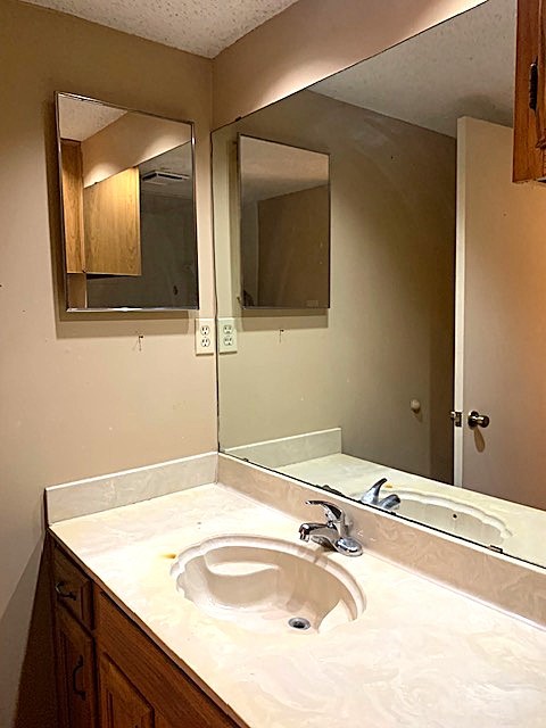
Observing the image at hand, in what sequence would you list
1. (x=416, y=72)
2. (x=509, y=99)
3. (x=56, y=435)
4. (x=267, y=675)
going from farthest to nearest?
(x=56, y=435) → (x=416, y=72) → (x=509, y=99) → (x=267, y=675)

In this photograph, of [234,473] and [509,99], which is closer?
[509,99]

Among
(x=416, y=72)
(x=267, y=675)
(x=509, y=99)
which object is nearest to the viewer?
(x=267, y=675)

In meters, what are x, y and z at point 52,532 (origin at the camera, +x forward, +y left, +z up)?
(1.58, 0.62, -0.48)

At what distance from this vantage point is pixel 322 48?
1.51 m

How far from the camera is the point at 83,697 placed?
1.49 metres

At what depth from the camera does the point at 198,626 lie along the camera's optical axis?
3.56ft

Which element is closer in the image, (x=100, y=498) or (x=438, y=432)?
(x=438, y=432)

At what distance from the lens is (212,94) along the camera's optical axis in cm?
189

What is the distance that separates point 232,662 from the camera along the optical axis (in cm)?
97

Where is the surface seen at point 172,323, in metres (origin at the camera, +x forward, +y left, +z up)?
(1.85, 0.33, 0.13)

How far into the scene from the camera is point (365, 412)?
1.71 m

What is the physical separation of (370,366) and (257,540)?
1.98ft

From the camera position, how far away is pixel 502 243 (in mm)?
1245

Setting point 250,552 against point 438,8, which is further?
point 250,552

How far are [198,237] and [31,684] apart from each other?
1.46 metres

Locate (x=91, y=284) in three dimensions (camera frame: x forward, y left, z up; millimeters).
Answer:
(1644, 531, 231)

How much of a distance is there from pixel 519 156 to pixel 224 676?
0.99m

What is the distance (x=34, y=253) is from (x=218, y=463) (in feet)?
2.98

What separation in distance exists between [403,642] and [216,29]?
5.54ft

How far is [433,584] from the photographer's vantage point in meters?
1.24

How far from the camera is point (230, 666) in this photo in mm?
961

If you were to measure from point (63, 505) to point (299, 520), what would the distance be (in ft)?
2.27
